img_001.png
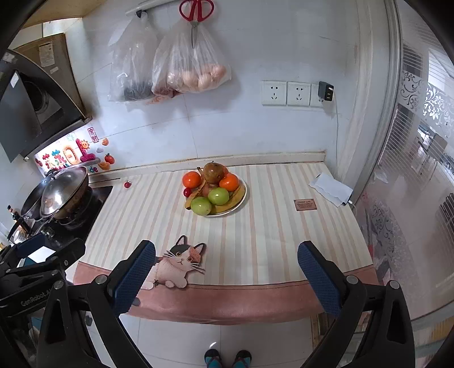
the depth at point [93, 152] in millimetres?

~683 millimetres.

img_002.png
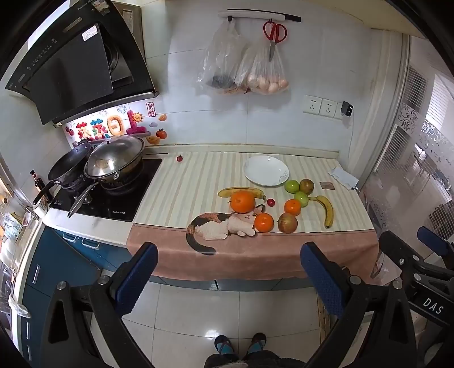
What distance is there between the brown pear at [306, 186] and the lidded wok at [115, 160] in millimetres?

~792 millimetres.

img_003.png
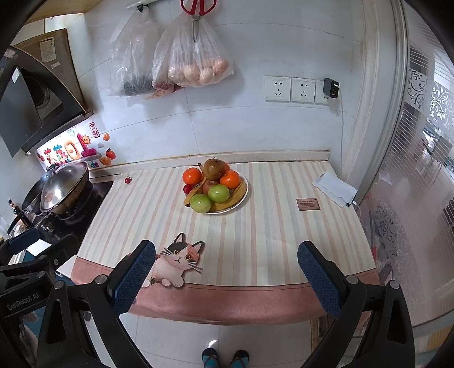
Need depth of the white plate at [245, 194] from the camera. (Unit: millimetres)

~544 millimetres.

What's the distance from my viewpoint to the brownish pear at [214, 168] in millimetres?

~507 millimetres.

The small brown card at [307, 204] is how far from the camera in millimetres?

~531 millimetres.

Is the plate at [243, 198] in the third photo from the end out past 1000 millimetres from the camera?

Nope.

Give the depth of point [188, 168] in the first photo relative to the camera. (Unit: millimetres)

~752 millimetres.

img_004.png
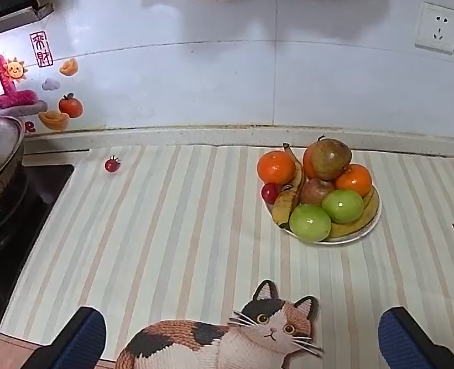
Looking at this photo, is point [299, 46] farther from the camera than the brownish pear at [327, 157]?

Yep.

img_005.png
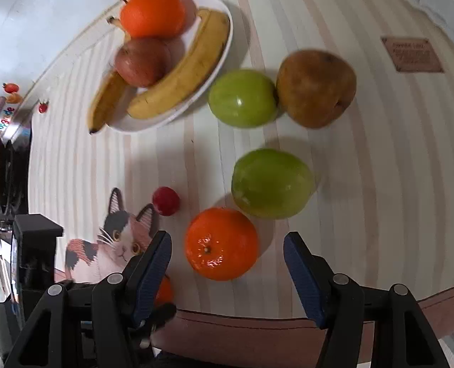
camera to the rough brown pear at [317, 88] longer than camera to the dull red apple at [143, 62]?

Nope.

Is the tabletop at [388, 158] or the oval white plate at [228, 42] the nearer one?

The tabletop.

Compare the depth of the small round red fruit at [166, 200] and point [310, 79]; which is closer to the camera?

Point [310, 79].

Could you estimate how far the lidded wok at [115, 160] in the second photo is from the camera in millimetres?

~600 millimetres.

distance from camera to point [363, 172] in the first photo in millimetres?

~554 millimetres.

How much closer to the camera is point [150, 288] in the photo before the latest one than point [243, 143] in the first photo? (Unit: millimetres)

187 millimetres.

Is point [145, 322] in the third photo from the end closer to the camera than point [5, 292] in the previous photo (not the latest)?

Nope.

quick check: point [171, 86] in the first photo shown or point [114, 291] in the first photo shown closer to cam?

Point [114, 291] in the first photo shown.

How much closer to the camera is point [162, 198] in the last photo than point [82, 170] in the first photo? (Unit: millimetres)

380 millimetres.

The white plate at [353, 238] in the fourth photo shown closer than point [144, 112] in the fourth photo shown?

Yep.

